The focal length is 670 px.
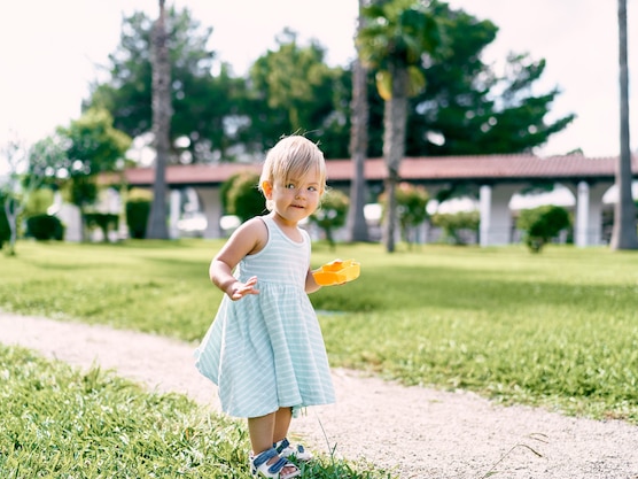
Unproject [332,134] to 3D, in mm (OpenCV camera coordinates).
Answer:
(655, -5185, 33468)

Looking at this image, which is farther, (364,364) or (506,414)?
(364,364)

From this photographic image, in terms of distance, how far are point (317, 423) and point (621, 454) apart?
1368mm

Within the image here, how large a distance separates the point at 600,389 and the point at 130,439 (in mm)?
2598

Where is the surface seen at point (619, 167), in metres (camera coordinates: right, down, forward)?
(9.14, -2.20, 20.52)

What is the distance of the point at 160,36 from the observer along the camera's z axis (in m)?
24.6

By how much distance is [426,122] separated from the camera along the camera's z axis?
110ft

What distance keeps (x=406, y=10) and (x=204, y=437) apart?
58.7 ft

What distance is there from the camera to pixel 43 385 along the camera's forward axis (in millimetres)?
3620

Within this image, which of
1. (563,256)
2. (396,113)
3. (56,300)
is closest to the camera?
(56,300)

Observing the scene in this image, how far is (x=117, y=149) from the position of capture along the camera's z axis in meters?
26.3

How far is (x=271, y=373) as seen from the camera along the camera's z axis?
2446 millimetres

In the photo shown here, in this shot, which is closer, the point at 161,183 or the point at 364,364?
the point at 364,364

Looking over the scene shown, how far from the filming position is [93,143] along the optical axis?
25.1 metres

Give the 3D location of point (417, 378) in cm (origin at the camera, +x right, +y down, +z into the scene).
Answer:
(63, 89, 430)

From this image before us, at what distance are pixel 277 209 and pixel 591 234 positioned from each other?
2512cm

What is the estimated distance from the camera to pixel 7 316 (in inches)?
274

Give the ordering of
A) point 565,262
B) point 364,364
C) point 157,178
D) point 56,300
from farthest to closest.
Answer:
point 157,178, point 565,262, point 56,300, point 364,364

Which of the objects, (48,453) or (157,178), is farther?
(157,178)

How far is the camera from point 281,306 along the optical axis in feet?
8.10

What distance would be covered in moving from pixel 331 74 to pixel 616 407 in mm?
31877

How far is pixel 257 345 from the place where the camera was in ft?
8.04

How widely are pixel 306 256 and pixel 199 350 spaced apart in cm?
56
